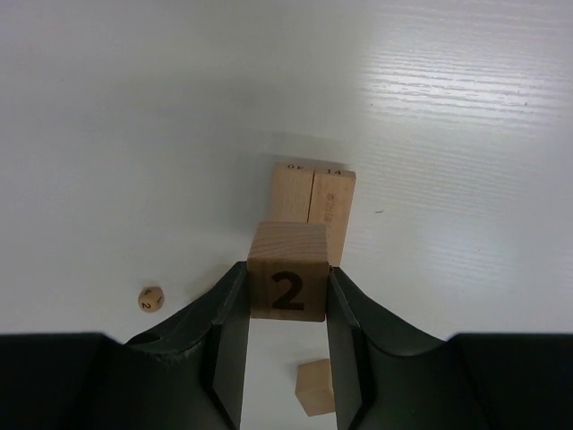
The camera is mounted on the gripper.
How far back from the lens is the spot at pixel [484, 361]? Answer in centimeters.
Approximately 3.3 cm.
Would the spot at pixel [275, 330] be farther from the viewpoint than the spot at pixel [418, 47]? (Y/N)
Y.
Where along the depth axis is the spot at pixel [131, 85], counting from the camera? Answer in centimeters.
Approximately 22.8 cm.
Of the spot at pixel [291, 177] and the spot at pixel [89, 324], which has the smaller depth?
The spot at pixel [291, 177].
